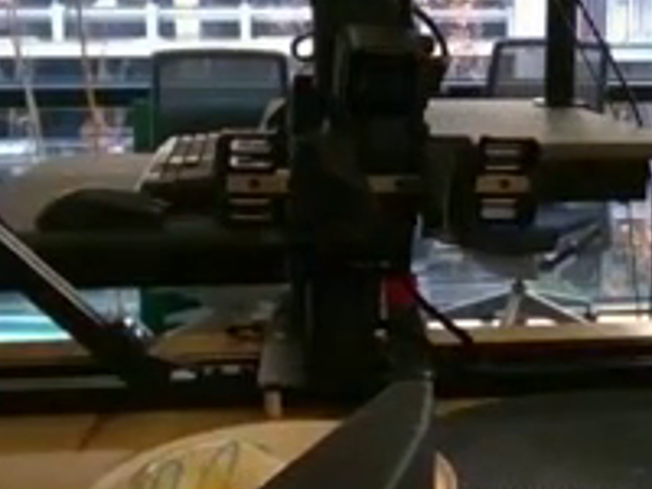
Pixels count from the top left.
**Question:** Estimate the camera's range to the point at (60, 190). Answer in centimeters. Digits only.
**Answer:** 110.6

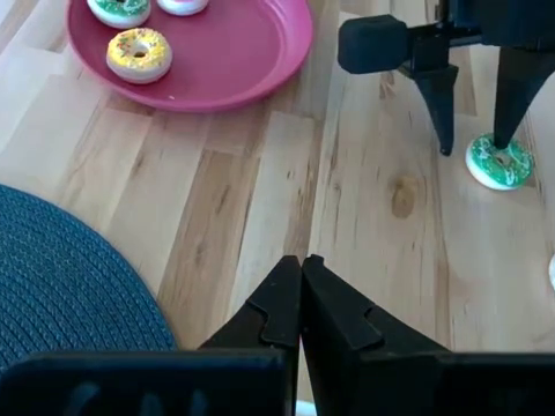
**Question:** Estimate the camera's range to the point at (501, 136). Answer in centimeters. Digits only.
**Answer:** 29.0

